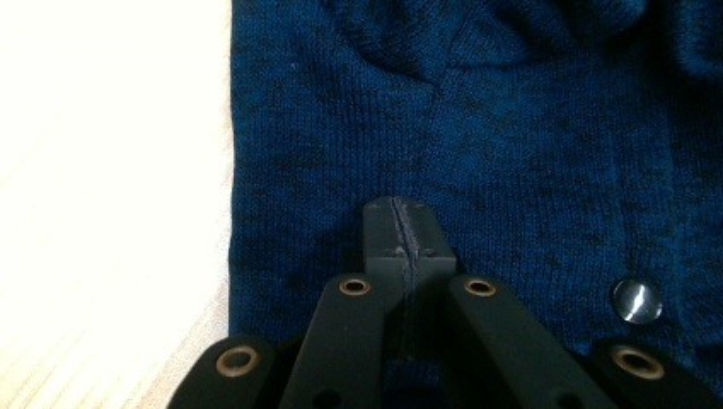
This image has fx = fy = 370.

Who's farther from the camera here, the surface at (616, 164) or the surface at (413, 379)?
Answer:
Looking at the surface at (616, 164) and the surface at (413, 379), the one further back is the surface at (616, 164).
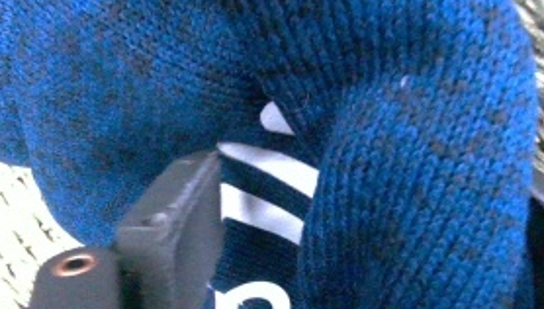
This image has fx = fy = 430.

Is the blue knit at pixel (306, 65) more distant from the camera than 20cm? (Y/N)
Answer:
N
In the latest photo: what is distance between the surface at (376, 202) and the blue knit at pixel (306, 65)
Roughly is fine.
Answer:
From the surface at (376, 202) to the blue knit at pixel (306, 65) it is 3cm.
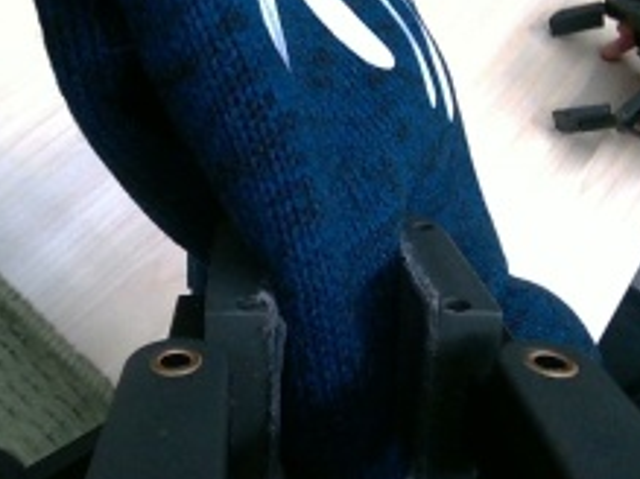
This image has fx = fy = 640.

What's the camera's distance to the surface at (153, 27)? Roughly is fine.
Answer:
Along the camera's viewing axis, the surface at (153, 27) is 9cm out.
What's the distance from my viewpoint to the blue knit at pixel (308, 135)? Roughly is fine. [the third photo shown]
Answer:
The blue knit at pixel (308, 135) is at a depth of 9cm.
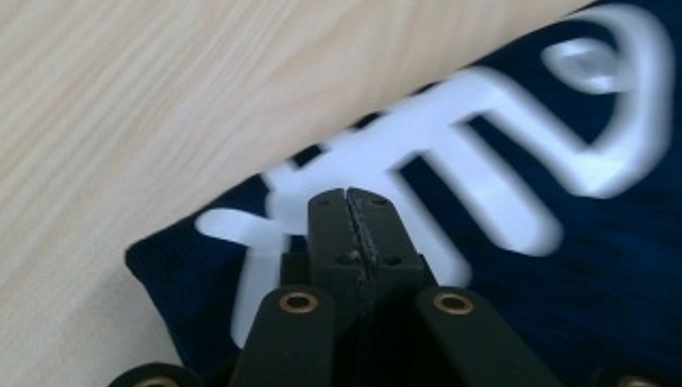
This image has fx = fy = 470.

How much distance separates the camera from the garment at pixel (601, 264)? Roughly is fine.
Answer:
The distance between the lens and the garment at pixel (601, 264) is 13cm.
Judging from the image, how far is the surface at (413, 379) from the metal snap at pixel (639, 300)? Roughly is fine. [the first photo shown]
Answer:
A straight line from the surface at (413, 379) to the metal snap at pixel (639, 300) would be 7cm long.
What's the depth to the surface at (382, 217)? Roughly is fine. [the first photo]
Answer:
From where the picture was taken, the surface at (382, 217) is about 9cm away.
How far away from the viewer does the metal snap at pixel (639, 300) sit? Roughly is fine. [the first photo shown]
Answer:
The metal snap at pixel (639, 300) appears at a camera distance of 11cm.
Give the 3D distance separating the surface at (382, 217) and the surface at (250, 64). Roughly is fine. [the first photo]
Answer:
The estimated distance from the surface at (250, 64) to the surface at (382, 217) is 8cm.
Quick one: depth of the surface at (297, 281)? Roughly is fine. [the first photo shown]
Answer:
From where the picture was taken, the surface at (297, 281) is about 10cm away.
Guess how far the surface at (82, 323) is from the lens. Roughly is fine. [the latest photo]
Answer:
The surface at (82, 323) is at a depth of 13cm.
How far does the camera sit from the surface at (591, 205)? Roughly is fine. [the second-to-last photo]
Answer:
The surface at (591, 205) has a depth from the camera of 50cm.
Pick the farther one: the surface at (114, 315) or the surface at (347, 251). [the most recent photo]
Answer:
Looking at the surface at (114, 315) and the surface at (347, 251), the one further back is the surface at (114, 315).
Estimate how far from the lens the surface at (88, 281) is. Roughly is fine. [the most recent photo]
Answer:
The surface at (88, 281) lies at roughly 14cm from the camera.
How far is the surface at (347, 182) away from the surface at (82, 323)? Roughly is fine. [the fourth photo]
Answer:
Measured point to point, the surface at (347, 182) and the surface at (82, 323) are 9cm apart.
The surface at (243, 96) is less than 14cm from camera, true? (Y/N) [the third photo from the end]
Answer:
Y
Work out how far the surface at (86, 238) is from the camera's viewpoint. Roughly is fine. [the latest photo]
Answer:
Relative to the camera, the surface at (86, 238) sits at a depth of 14cm.
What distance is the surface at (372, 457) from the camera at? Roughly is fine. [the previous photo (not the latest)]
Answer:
From where the picture was taken, the surface at (372, 457) is about 9cm away.
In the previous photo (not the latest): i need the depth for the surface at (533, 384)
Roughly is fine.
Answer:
Looking through the camera, the surface at (533, 384) is about 7cm away.
